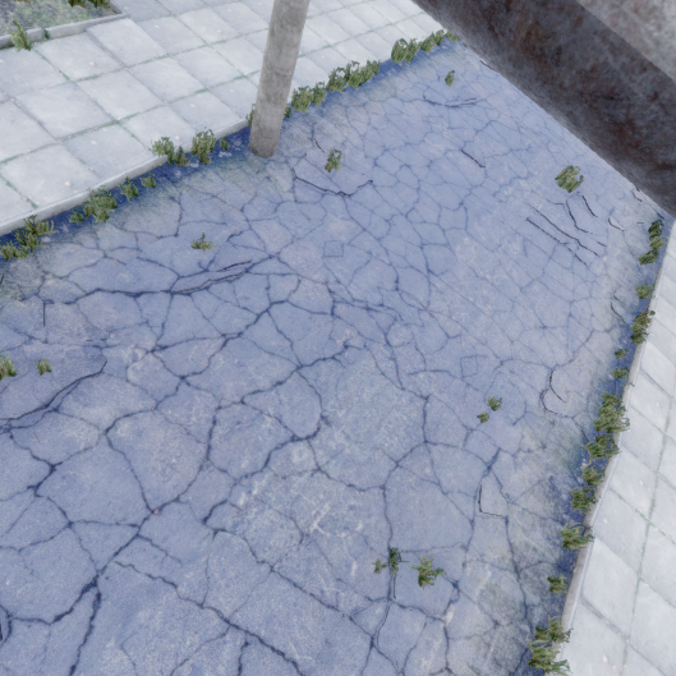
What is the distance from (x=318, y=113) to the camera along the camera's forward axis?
28.9 feet

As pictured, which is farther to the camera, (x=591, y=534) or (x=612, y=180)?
(x=612, y=180)

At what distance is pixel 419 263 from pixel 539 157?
20.7 feet

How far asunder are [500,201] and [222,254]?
6.74 m

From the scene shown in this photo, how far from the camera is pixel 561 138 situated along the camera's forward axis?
1225cm

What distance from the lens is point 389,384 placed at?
6258 millimetres

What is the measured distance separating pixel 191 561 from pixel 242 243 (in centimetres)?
448

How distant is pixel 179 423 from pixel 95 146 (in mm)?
4659

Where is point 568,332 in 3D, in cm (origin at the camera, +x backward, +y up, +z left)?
(-824, 9, -468)

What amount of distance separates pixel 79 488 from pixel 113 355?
1.58 meters

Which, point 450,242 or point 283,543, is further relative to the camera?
point 450,242

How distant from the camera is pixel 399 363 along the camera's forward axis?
21.3 ft

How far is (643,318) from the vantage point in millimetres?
9026

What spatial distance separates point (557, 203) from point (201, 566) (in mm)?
10997

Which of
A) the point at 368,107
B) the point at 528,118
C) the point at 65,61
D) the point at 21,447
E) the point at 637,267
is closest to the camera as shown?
the point at 21,447

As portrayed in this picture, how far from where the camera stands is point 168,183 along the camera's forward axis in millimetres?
6633

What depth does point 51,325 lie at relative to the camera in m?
5.05

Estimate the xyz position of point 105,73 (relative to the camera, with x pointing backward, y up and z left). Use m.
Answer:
(-7.28, 4.57, 4.02)

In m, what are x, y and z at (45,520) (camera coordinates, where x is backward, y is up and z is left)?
(-4.15, -1.86, 2.96)

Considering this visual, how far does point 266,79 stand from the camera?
650cm

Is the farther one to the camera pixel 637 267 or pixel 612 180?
pixel 612 180

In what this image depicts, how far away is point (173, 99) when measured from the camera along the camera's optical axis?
297 inches

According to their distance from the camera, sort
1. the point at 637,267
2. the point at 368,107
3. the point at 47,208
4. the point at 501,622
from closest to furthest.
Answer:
the point at 501,622 → the point at 47,208 → the point at 368,107 → the point at 637,267
